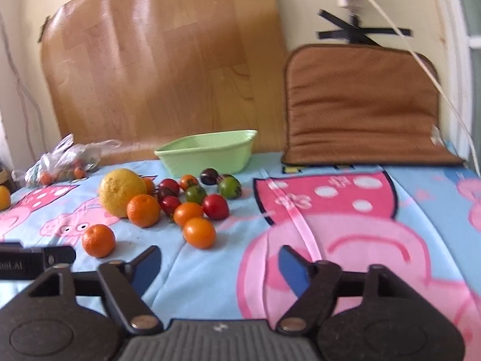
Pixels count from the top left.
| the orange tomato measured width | 3 cm |
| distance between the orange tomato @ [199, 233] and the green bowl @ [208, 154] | 19 cm |
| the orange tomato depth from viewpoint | 23 cm |
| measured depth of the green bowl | 40 cm |
